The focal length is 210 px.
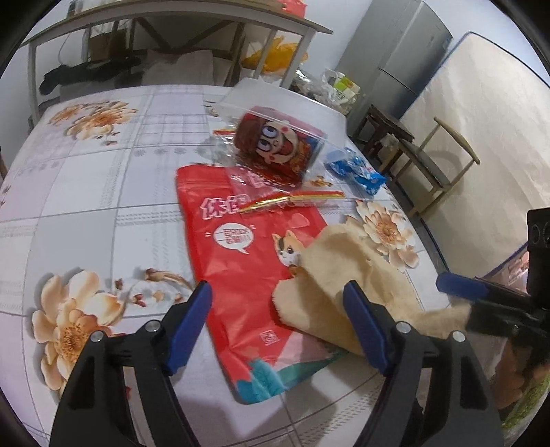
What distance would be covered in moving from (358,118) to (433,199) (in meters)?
0.882

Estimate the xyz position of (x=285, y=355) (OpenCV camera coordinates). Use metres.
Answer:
(0.007, 0.080, 0.122)

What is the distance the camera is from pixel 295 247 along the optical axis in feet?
0.613

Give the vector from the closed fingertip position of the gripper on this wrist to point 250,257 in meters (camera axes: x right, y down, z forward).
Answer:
(-0.019, -0.014, 0.034)

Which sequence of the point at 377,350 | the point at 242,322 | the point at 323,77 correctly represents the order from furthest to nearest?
the point at 323,77, the point at 242,322, the point at 377,350

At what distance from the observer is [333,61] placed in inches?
60.40

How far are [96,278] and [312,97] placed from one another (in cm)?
151.3

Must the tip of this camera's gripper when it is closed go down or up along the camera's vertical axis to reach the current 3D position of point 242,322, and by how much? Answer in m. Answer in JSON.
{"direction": "down", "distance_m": 0.026}

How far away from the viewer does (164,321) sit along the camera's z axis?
7.5 cm

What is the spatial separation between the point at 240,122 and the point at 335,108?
1.374 metres

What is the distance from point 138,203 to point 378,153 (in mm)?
1925

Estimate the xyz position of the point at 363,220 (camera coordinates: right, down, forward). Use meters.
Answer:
(0.112, -0.014, 0.251)

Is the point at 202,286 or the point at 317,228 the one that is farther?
the point at 317,228

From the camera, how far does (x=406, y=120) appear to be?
1.395 metres

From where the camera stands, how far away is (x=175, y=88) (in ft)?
1.067

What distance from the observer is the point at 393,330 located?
0.067 m

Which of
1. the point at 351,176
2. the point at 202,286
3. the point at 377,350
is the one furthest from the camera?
the point at 351,176

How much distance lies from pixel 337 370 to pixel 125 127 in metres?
0.369

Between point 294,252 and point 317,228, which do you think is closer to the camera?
point 294,252

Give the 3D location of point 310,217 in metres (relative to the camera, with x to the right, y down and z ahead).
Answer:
(0.036, -0.015, 0.214)

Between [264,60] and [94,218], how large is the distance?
1240mm

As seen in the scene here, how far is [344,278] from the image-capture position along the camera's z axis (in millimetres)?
133

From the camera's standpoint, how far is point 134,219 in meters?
0.150

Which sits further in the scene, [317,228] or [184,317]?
[317,228]

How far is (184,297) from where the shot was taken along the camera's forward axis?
13.1 cm

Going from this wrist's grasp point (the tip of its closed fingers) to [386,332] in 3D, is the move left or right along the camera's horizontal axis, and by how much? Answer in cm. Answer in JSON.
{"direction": "right", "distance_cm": 4.4}

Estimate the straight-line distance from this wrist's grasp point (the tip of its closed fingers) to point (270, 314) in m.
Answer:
0.026
